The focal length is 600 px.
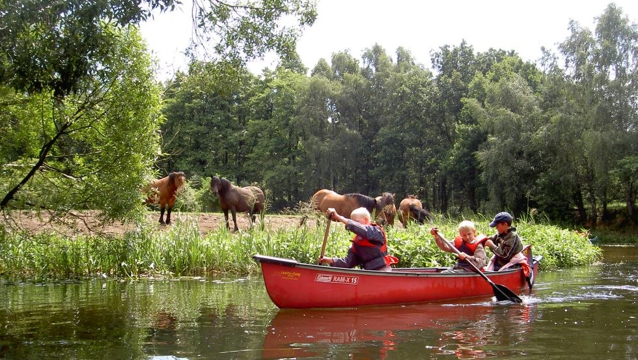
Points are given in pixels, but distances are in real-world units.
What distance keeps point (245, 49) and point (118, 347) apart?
6418 millimetres

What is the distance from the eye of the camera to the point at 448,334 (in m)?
6.64

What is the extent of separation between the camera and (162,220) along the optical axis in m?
17.3

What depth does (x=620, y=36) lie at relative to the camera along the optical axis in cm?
3128

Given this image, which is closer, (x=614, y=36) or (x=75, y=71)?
(x=75, y=71)

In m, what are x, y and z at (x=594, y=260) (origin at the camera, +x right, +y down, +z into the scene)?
(7.84, 2.30, 17.00)

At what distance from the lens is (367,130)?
48781 millimetres

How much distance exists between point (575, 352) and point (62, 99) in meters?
9.04

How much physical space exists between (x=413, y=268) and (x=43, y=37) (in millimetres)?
6897

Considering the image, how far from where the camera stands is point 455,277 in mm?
9289

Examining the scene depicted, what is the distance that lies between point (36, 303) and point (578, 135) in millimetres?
30489

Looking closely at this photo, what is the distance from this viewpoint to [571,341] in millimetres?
6227

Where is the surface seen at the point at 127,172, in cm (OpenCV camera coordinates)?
(-355, -13, 1105)

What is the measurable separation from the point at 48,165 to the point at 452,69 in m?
40.4

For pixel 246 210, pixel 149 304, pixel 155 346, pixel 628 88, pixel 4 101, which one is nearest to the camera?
pixel 155 346

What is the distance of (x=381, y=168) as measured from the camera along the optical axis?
4678 cm

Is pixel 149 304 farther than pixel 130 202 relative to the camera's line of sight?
No

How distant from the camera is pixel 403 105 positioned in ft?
153

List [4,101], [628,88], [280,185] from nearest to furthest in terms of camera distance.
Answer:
[4,101], [628,88], [280,185]

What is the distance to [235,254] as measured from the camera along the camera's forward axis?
40.4 ft

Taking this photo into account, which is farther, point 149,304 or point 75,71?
point 149,304

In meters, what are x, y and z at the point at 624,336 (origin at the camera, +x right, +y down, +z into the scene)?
(3.32, 1.70, 6.48)

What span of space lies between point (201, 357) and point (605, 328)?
4.69 m
